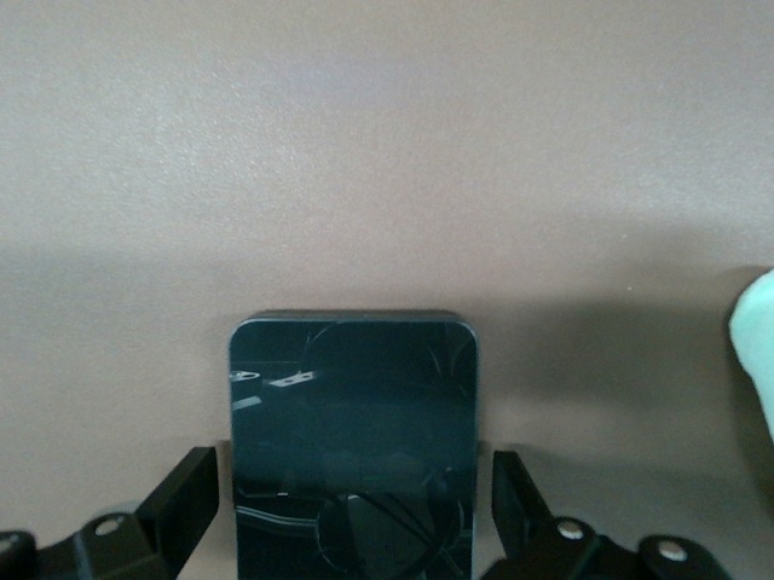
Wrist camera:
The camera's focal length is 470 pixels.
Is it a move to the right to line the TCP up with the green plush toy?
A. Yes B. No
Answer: A.
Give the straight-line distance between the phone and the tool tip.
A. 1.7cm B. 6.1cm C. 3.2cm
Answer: C.
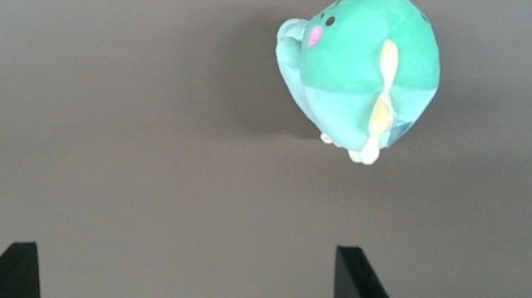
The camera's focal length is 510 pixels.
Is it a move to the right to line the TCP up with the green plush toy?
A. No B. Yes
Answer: B.
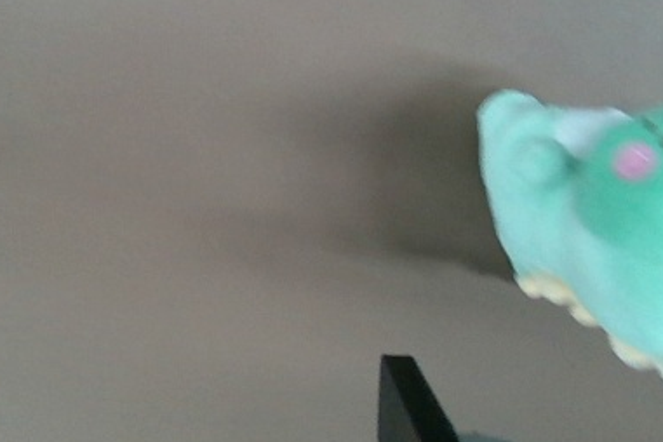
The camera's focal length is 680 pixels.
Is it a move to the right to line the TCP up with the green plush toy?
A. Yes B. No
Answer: A.
